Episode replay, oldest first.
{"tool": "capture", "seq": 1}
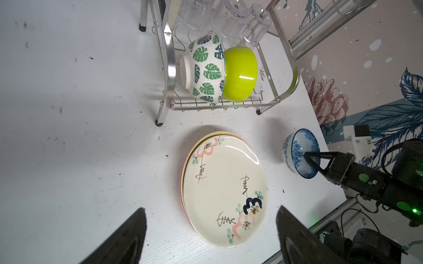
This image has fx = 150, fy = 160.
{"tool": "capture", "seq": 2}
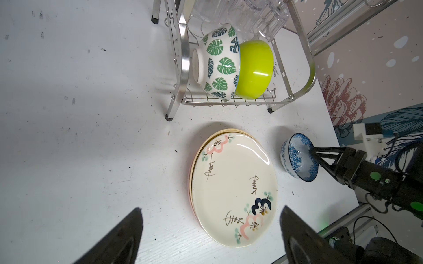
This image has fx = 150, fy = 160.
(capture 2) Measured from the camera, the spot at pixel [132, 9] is 33.6 cm away.
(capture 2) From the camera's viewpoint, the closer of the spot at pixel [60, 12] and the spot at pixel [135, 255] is the spot at pixel [135, 255].
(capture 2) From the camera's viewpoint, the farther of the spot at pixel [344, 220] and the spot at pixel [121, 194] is the spot at pixel [344, 220].
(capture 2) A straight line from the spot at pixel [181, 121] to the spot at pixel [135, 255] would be 24.8 cm long.
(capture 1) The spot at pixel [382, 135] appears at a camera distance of 53.4 cm.
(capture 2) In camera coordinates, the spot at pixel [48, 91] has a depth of 23.2 cm.
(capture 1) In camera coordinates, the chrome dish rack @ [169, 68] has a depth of 19.5 cm.
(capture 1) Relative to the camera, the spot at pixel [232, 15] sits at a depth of 32.5 cm.
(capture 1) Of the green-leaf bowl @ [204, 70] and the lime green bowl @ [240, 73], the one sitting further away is the lime green bowl.
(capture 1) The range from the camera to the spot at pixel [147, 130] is 29.8 cm.
